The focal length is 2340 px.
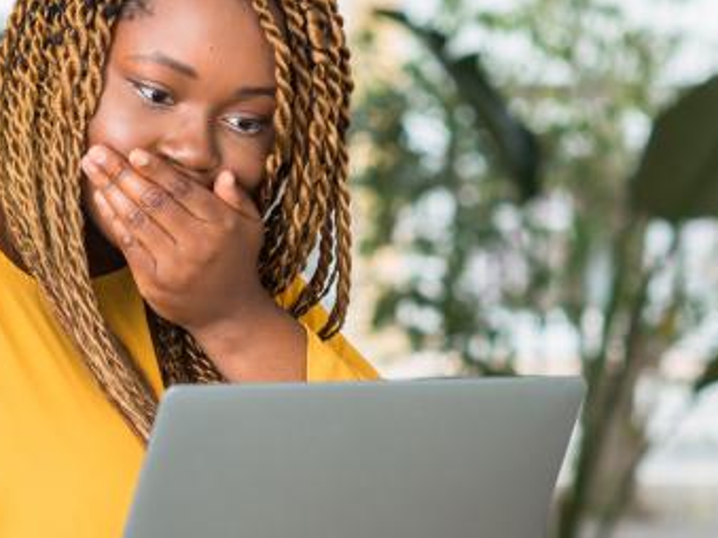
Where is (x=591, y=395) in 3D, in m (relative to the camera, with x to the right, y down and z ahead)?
(0.49, 0.26, 4.90)

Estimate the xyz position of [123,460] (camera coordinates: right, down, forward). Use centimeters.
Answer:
(-14, 12, 143)

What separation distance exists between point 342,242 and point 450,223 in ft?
11.6

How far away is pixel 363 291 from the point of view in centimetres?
516

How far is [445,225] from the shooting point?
514 centimetres

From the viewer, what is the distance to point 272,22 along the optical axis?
1.44 meters

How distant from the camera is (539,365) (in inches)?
202

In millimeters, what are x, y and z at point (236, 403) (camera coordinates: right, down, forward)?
(-64, 70, 1228)

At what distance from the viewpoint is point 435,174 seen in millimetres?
5137

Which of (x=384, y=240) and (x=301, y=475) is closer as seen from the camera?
(x=301, y=475)

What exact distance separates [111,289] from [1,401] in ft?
0.56

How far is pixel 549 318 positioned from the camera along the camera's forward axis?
16.7 feet

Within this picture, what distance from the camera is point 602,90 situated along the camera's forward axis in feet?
17.2

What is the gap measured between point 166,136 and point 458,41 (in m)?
3.85

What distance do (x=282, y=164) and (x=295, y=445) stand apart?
0.28m

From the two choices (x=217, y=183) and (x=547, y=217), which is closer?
(x=217, y=183)

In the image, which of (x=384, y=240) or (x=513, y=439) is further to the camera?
(x=384, y=240)

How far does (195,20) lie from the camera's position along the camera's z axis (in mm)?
1423

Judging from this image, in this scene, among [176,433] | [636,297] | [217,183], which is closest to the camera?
[176,433]

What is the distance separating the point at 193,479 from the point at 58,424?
8.1 inches

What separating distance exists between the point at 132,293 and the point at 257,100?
0.63 feet

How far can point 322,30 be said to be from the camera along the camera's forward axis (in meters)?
1.47

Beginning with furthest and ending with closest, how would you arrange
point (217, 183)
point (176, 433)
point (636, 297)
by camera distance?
point (636, 297) > point (217, 183) > point (176, 433)
